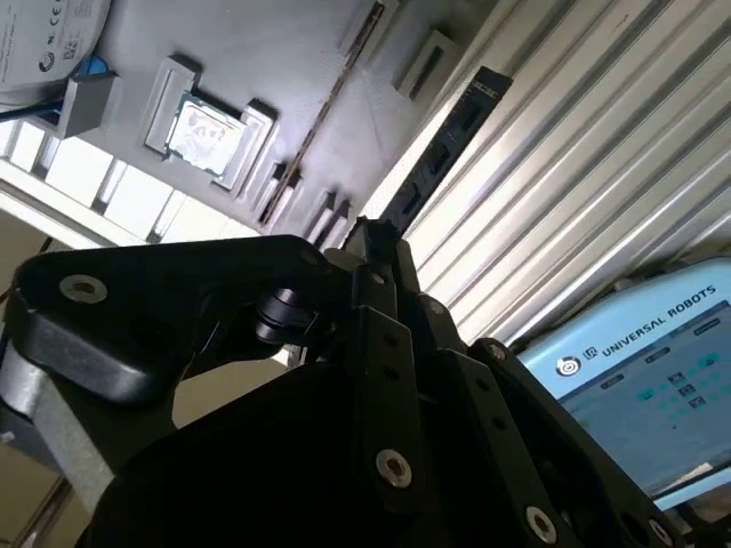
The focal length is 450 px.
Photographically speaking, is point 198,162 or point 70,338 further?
point 198,162

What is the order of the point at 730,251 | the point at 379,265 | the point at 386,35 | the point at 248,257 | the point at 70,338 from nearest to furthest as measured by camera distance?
the point at 70,338
the point at 248,257
the point at 379,265
the point at 386,35
the point at 730,251

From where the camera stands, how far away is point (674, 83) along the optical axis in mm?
258

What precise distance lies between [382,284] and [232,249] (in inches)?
1.57

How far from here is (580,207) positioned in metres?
0.295

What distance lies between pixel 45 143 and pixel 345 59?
194 millimetres

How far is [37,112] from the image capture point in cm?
21.9

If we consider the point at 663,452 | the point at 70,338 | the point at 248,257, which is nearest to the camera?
the point at 70,338

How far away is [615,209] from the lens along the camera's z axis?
0.296 m

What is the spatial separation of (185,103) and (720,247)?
14.14 inches

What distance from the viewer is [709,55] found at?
250 millimetres

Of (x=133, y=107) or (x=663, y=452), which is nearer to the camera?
(x=133, y=107)

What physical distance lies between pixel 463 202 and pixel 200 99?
0.169 meters

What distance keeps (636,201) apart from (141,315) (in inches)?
12.26

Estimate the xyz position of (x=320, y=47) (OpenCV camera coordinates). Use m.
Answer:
(-0.024, -0.123, 0.244)

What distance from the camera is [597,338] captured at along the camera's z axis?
307mm

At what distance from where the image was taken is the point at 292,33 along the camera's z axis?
24.1 centimetres

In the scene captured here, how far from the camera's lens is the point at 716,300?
0.291 meters

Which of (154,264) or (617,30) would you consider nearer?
(154,264)

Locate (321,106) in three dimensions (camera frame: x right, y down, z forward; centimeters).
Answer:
(-2.5, -9.6, 25.9)

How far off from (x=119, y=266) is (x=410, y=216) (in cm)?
9.4

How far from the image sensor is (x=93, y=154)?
0.918 feet

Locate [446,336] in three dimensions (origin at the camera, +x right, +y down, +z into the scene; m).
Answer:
(0.020, 0.016, 0.112)
